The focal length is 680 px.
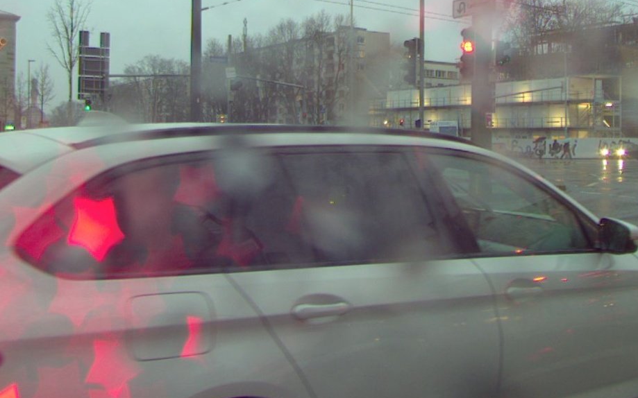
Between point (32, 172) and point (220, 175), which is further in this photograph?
point (220, 175)

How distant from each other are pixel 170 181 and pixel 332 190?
67cm

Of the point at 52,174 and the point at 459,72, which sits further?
the point at 459,72

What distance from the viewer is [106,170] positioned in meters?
2.11

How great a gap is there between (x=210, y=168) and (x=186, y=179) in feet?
0.33

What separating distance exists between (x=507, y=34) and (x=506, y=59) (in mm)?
540

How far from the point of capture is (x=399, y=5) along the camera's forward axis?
50.7 ft

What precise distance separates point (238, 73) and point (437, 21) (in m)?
9.58

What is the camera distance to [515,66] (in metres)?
15.1

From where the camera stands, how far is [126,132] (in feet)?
7.19

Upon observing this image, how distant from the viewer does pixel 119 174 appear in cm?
213

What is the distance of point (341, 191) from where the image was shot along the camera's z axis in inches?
108

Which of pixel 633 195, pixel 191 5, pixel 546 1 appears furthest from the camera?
pixel 191 5

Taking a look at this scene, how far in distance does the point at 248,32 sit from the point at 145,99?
2159cm

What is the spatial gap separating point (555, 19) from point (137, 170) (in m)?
14.3

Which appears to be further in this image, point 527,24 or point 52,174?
point 527,24

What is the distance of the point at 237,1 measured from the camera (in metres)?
22.7

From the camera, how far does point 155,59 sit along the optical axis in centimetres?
240

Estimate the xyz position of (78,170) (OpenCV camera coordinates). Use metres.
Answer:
(-0.72, -0.08, 1.99)

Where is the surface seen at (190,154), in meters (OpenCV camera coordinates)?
(-0.44, -0.15, 2.31)

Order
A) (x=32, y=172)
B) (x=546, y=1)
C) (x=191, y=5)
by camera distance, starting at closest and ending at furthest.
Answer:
1. (x=32, y=172)
2. (x=546, y=1)
3. (x=191, y=5)

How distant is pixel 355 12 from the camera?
15.5m

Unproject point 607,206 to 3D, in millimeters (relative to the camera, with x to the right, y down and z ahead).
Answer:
(1577, 27, 3990)
